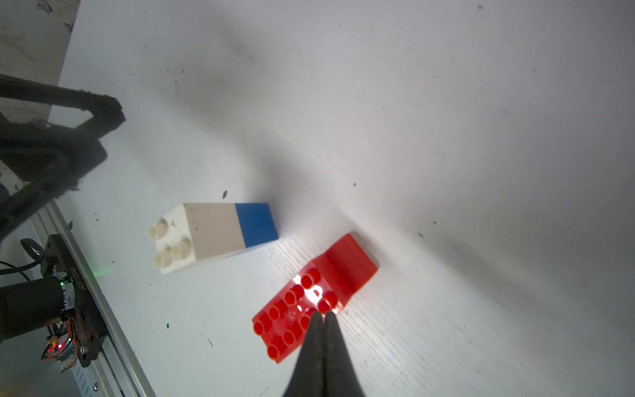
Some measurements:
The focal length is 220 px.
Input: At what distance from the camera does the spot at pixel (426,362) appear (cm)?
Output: 14.1
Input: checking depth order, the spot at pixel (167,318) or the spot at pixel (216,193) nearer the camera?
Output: spot at pixel (216,193)
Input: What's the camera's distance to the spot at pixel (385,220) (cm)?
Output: 15.0
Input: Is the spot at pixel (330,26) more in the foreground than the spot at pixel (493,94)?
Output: No.
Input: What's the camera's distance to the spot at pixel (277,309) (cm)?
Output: 13.6
